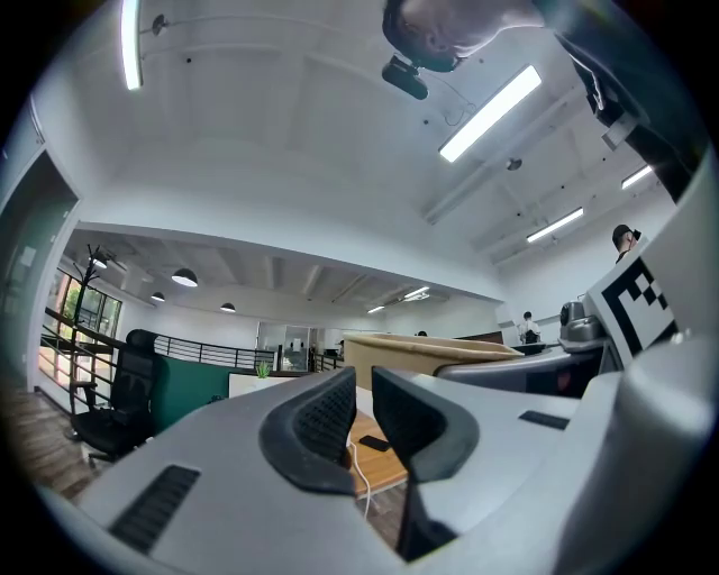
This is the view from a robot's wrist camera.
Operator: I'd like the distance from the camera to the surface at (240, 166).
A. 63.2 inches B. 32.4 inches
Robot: A
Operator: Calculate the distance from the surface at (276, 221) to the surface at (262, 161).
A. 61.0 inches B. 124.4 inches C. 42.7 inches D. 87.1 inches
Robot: C
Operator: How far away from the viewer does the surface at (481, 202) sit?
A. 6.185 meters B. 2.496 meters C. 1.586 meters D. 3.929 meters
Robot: B
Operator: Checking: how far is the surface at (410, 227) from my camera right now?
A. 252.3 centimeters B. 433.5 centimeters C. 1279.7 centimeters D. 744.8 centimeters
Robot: A
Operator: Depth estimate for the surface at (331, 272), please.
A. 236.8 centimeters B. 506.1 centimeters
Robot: B
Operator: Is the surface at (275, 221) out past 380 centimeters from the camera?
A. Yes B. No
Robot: B
